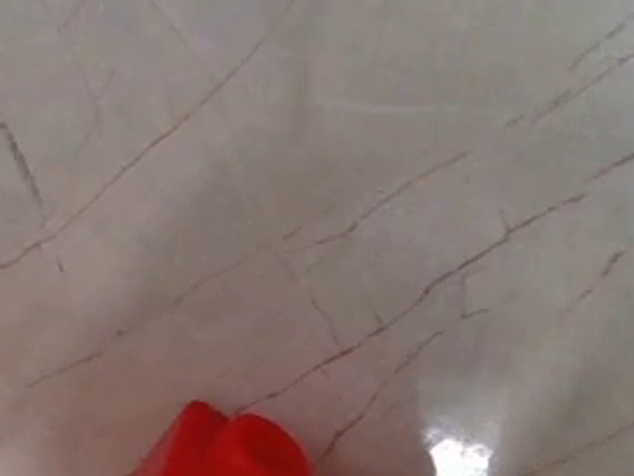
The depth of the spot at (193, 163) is 3.3 inches.
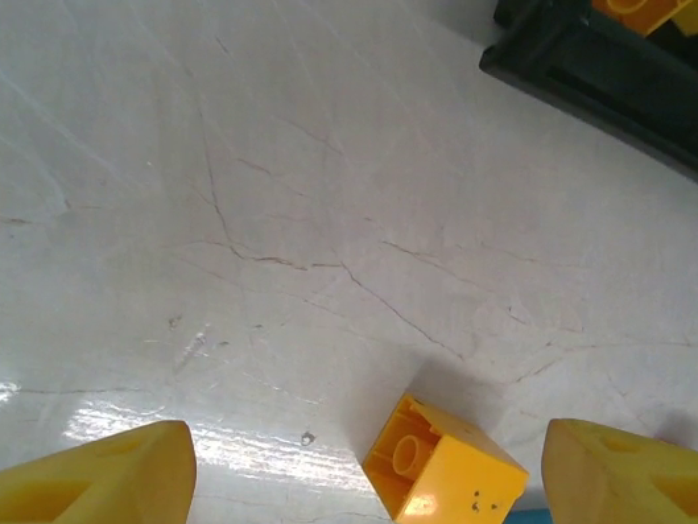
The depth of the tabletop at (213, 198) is 6.1 inches.
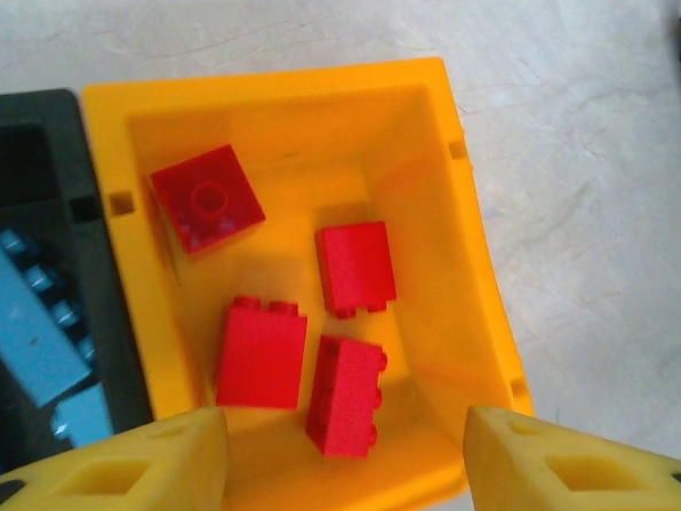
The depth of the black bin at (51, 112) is 4.8 inches.
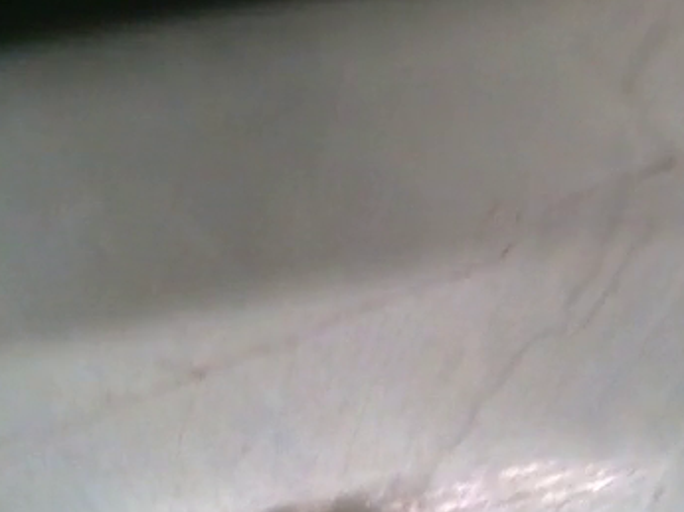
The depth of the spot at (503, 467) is 5.9 inches.
